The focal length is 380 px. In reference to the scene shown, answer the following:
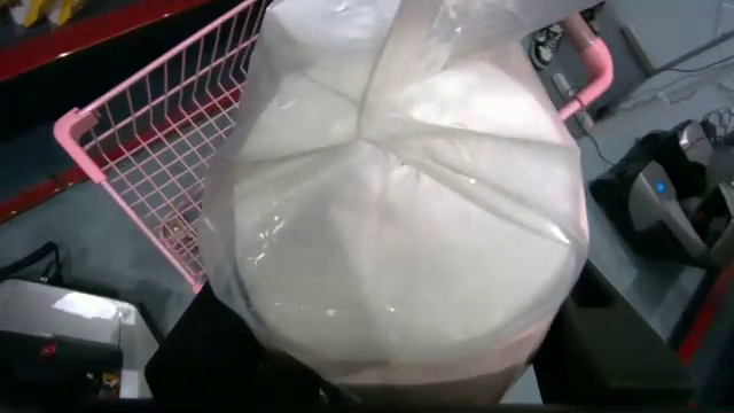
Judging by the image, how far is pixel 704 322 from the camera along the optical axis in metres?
1.67

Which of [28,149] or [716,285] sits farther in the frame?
[716,285]

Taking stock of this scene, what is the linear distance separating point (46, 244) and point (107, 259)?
0.13 metres

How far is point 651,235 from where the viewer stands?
152.1 centimetres

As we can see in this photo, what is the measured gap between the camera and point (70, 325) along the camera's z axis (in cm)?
76.7

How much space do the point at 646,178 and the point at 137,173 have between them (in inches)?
67.91

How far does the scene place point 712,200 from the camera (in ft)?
4.95

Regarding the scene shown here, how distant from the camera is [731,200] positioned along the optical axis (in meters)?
1.49

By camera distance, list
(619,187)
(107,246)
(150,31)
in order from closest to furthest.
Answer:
(150,31)
(107,246)
(619,187)

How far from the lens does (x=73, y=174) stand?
0.93 meters

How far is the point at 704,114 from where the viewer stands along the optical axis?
196.9 centimetres

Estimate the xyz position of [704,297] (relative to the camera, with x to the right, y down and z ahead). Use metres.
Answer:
(1.577, 0.407, 1.730)

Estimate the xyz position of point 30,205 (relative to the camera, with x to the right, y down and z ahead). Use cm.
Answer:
(-80.1, -0.9, 90.0)

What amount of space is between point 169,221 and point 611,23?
7.054 feet

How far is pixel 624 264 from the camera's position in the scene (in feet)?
5.18

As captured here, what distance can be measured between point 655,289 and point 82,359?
2.05 m

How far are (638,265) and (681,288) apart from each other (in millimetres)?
295

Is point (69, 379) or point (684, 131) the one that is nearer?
point (69, 379)

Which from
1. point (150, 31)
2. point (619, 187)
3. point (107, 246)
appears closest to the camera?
point (150, 31)

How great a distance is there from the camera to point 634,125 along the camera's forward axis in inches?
68.92

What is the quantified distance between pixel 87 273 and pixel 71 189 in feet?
0.71

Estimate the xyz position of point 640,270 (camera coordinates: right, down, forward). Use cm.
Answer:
(119.3, 26.2, 161.0)
